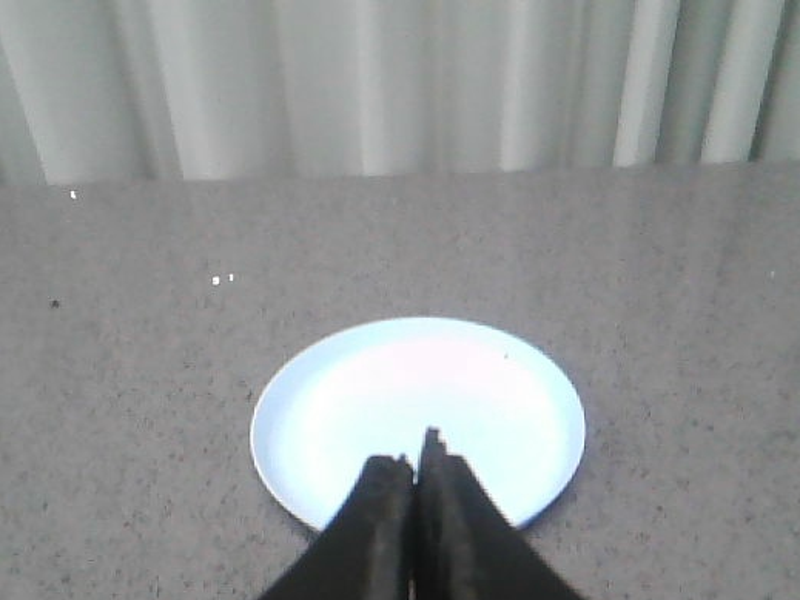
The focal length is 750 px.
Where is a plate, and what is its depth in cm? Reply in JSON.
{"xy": [364, 392], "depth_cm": 46.9}
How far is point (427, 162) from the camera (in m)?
0.726
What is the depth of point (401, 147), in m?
0.709
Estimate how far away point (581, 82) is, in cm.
67.7
